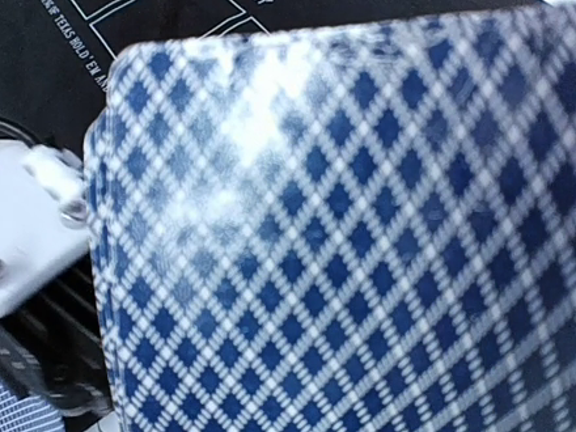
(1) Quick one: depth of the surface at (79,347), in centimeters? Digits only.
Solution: 7.5
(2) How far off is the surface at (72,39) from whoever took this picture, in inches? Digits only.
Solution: 11.3
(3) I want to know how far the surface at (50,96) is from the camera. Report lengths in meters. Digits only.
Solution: 0.269
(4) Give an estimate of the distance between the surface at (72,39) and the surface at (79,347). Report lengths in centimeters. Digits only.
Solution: 28.7
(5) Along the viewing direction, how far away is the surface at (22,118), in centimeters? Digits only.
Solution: 26.2
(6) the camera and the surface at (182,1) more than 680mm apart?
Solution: nope
